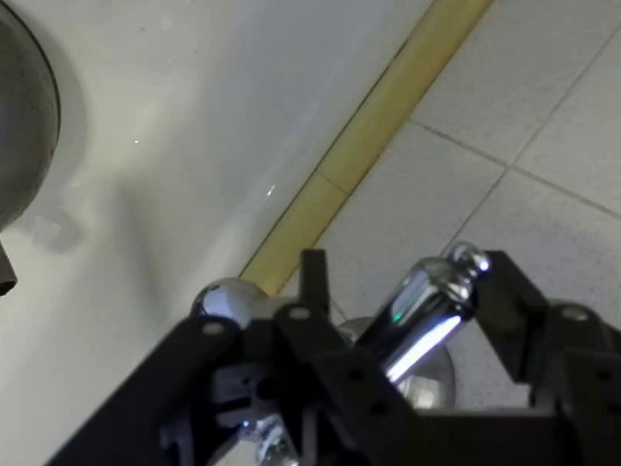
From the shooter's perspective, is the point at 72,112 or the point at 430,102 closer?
the point at 430,102

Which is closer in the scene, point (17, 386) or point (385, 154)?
point (385, 154)

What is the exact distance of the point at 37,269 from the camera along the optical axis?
0.465 metres

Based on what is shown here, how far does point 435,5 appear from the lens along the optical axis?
336 mm

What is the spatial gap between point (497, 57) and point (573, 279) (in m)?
0.142

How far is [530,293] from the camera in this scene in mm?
139

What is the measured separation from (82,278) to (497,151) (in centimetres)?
35.9

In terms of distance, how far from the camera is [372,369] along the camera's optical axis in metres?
0.098

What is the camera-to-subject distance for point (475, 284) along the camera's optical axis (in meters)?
0.147

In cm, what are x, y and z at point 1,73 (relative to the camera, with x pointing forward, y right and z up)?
(32.2, -18.0, 9.3)

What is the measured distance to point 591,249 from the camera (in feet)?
0.704

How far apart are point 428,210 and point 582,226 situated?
0.271 feet

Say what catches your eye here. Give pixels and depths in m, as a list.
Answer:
- chrome tap handle (417, 321): 0.150 m

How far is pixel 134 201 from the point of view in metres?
0.466

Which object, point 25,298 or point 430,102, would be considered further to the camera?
point 25,298

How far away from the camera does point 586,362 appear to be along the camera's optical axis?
0.101m

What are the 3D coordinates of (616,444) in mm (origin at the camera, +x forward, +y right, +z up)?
(79, 42, -29)

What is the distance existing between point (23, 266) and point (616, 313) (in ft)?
1.419
